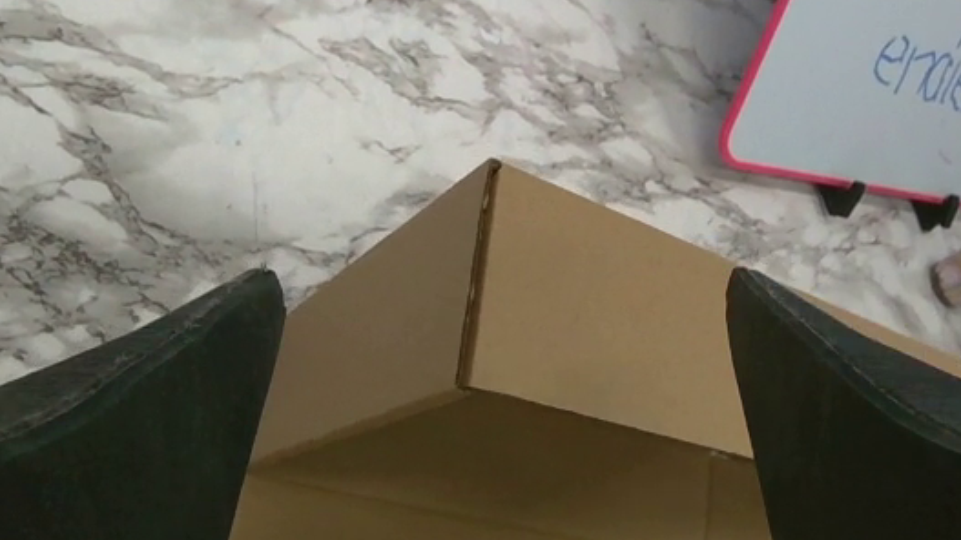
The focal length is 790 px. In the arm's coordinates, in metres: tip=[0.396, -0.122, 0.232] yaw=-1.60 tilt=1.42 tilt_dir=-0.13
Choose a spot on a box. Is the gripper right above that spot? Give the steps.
Box: at (465, 519)
Where the gripper would land: (195, 462)
Offset right in the picture ≈ 0.121 m
Offset up in the picture ≈ -0.011 m
Picture right, in the arm's axes = (cos(yaw), sin(yaw)) = (cos(-1.60), sin(-1.60)) = (-0.029, -1.000)
Picture up, in the arm's axes = (-sin(yaw), cos(yaw)) = (1.000, -0.029)
Move = offset right × picture right + offset up × picture up = 0.121 × (-0.029, -1.000) + (-0.011) × (1.000, -0.029) = (-0.015, -0.121) m
New position = tip + move = (0.396, -0.122) + (-0.015, -0.121) = (0.381, -0.243) m
Length of the move = √((-0.015)² + (-0.121)²) = 0.122 m
Lined up (within 0.02 m)? 0.122 ≥ 0.02, so no
